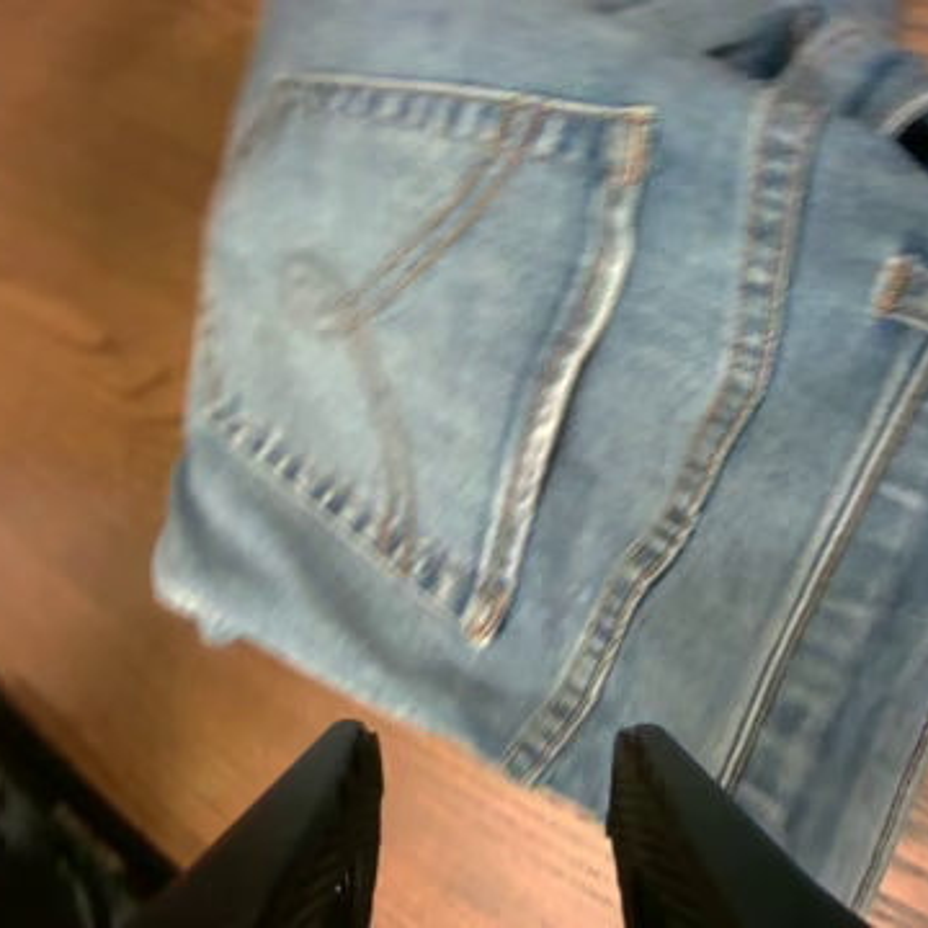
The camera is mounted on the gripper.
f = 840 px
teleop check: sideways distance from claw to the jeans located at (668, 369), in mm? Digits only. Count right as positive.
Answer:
41
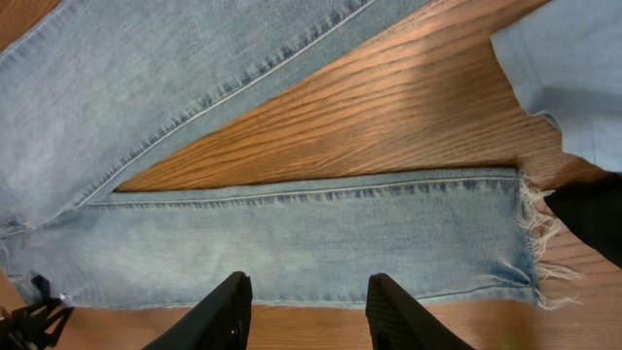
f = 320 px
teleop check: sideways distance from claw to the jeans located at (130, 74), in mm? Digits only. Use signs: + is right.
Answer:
-183
